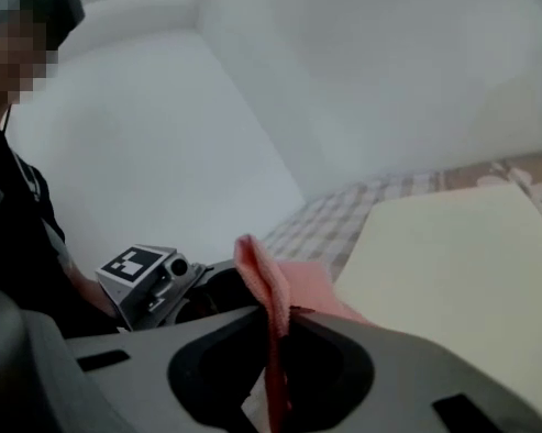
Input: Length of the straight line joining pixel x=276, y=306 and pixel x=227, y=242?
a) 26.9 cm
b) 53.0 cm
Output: b
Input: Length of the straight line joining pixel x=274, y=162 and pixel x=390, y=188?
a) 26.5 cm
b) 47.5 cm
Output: b
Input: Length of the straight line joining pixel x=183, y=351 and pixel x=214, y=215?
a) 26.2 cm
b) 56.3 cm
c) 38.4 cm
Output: b
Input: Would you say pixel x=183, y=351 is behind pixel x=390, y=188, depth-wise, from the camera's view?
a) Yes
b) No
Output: b
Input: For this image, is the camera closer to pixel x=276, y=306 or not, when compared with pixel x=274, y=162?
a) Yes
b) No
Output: a
